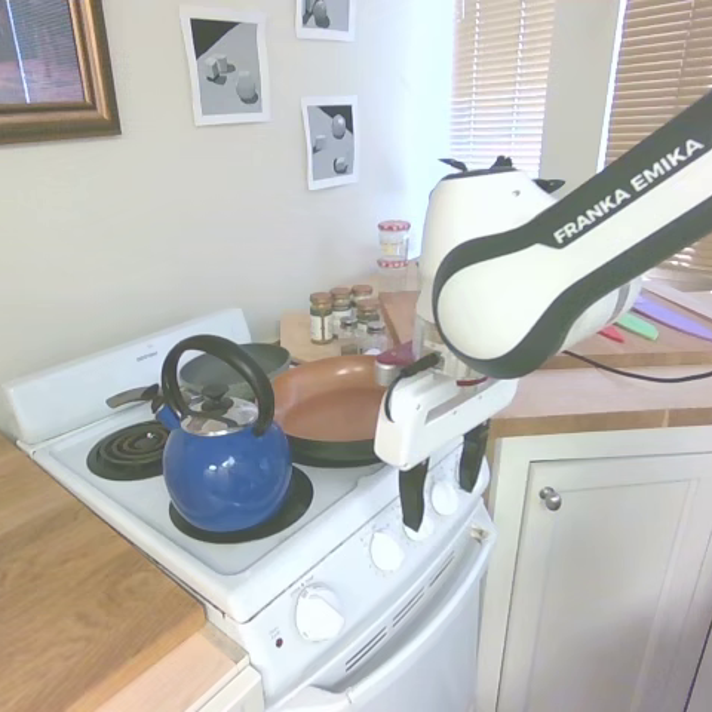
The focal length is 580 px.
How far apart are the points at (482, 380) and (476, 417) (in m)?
0.059
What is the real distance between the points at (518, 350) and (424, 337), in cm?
15.8
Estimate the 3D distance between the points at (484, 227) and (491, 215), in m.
0.011
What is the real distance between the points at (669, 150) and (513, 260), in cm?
9.7
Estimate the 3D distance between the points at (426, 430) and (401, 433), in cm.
3.3
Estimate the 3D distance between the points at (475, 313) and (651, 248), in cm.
10.5
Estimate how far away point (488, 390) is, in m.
0.590
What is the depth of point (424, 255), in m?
0.516
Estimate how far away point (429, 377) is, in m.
0.531
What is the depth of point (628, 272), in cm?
33.1
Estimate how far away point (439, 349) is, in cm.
52.6
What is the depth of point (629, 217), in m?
0.322
